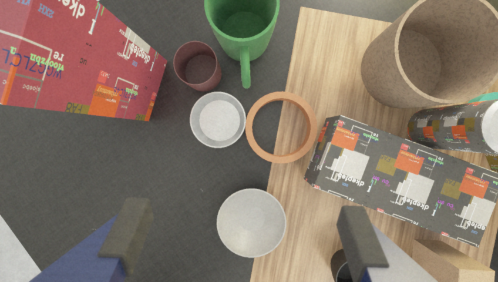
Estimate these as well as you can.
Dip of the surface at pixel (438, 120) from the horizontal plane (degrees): 90 deg
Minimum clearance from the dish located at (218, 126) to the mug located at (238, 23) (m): 0.020 m
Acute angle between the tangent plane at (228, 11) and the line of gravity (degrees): 4 deg
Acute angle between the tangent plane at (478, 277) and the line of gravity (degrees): 90 deg
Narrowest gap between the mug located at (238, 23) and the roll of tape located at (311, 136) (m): 0.023 m
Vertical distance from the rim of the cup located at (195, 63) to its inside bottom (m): 0.052 m
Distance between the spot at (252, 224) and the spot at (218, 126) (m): 0.143 m
